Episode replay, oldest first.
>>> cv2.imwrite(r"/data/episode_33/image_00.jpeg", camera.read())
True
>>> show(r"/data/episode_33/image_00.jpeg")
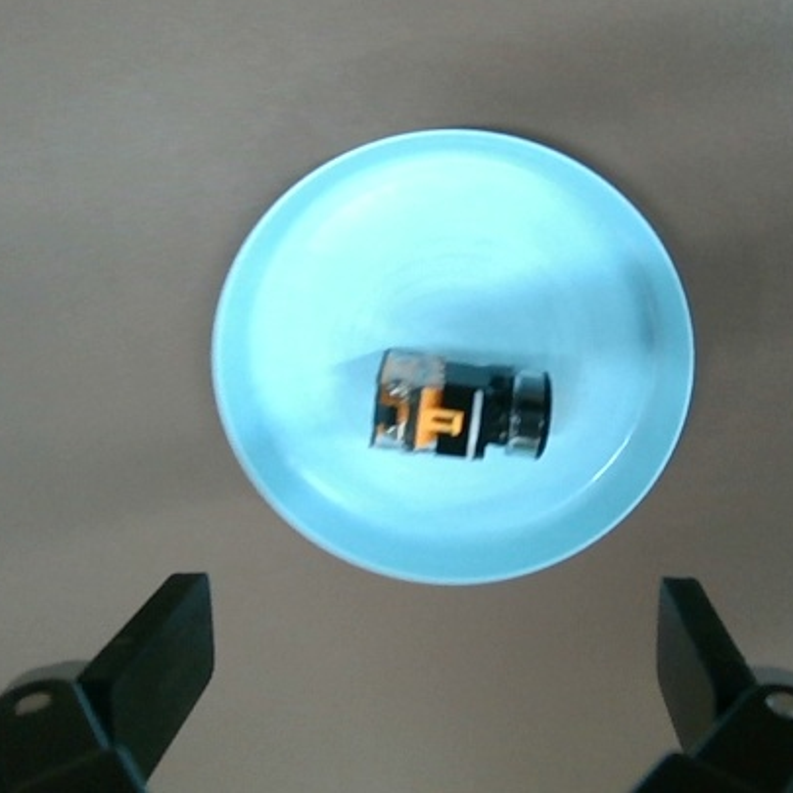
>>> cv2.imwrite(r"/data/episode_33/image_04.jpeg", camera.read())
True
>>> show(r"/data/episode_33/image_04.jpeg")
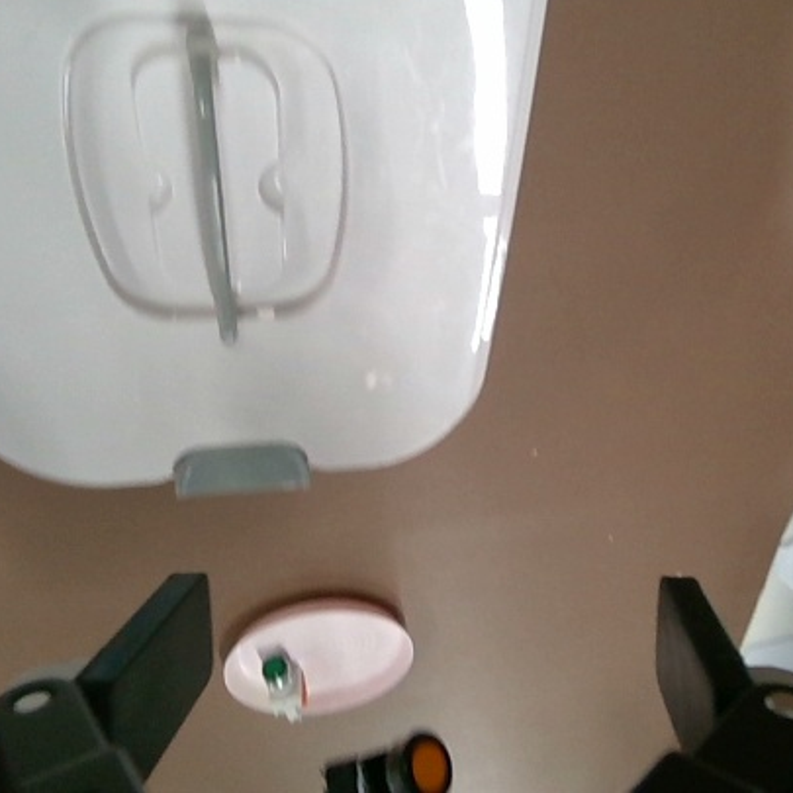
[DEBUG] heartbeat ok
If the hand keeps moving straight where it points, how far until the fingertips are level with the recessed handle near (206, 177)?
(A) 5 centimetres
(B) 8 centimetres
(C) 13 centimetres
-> C
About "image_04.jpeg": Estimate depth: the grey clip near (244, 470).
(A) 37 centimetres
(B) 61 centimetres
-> A
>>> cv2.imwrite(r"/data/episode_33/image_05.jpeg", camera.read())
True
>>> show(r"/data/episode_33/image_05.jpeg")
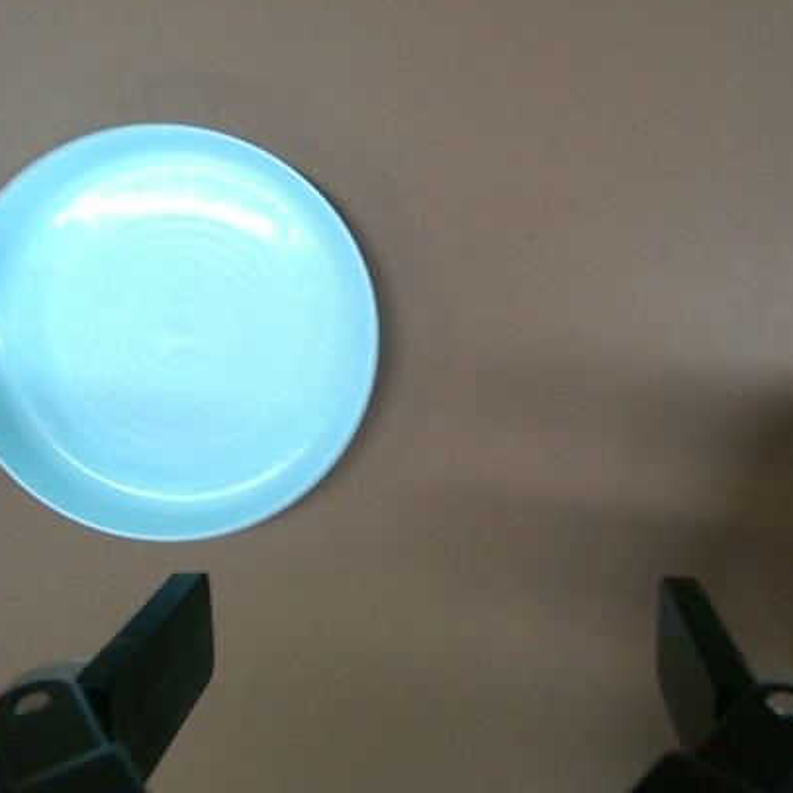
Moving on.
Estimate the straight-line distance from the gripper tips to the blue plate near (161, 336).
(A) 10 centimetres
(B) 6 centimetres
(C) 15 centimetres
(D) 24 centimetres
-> D
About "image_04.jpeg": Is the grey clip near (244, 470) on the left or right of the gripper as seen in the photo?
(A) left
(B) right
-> A
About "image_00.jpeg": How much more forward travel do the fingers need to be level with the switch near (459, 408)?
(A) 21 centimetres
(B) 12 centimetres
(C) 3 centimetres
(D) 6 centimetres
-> B
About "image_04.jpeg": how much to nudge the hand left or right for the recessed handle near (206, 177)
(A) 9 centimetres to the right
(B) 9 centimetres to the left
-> B
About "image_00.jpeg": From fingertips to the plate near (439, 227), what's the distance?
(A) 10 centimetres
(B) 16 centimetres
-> B
